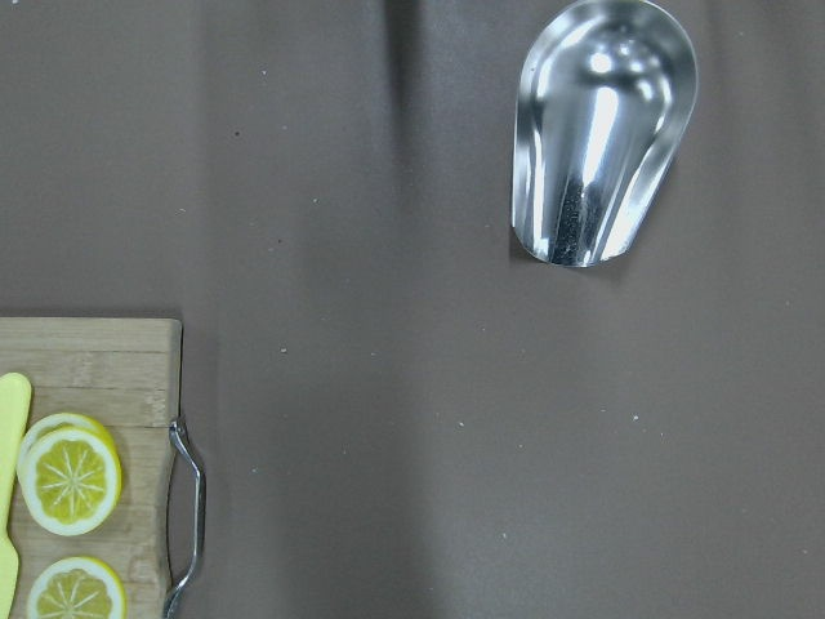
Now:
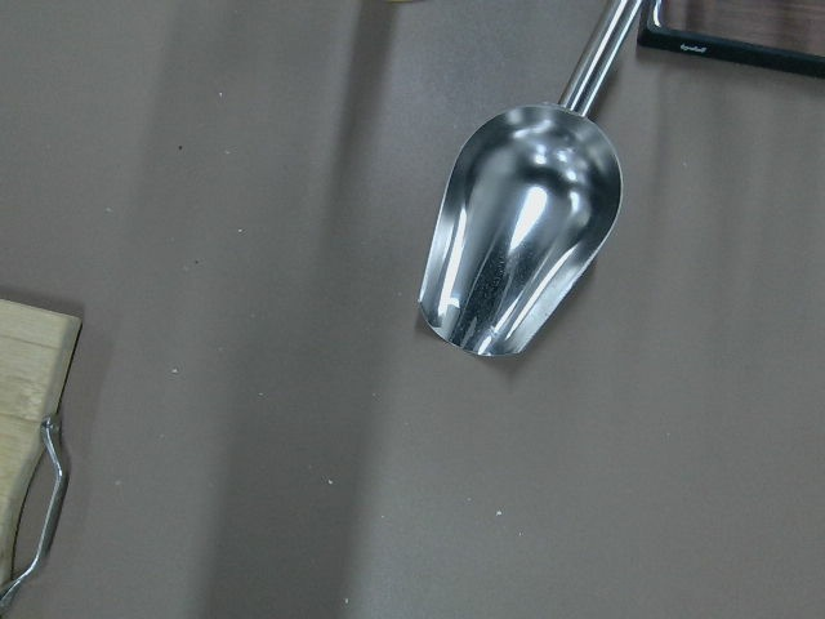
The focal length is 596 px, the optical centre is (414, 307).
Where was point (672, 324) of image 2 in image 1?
[765, 196]
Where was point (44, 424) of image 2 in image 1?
[172, 428]
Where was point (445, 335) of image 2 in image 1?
[544, 256]
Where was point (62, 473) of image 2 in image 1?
[199, 472]
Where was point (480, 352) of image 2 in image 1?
[581, 265]
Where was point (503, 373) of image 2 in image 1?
[607, 280]
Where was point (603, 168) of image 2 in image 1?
[669, 47]
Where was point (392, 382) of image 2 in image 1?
[499, 315]
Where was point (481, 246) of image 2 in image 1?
[561, 161]
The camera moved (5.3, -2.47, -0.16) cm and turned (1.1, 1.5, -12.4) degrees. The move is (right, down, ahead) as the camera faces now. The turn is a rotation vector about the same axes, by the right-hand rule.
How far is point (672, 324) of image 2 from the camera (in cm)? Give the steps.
In image 1: (765, 196)
Lens distortion: small
Without the rotation = (765, 196) rotated by (-1.1, -1.5, 12.4) degrees = (758, 284)
Parallax in x = 758 − 672 = 86 px
Pixels from centre = 758 − 414 = 344 px
Depth = (focal length × move right − pixels from centre × move ahead) / parallax = (596 × 5.3 − 344 × (-0.16)) / 86 = (3158.8 − (-55.04)) / 86 = 3213.84 / 86 = 37.4 cm
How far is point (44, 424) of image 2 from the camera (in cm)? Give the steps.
In image 1: (172, 428)
Lens distortion: small
Without the rotation = (172, 428) rotated by (-1.1, -1.5, 12.4) degrees = (131, 384)
Parallax in x = 131 − 44 = 87 px
Pixels from centre = 131 − 414 = -283 px
Depth = (focal length × move right − pixels from centre × move ahead) / parallax = (596 × 5.3 − (-283) × (-0.16)) / 87 = (3158.8 − 45.28) / 87 = 3113.52 / 87 = 35.8 cm
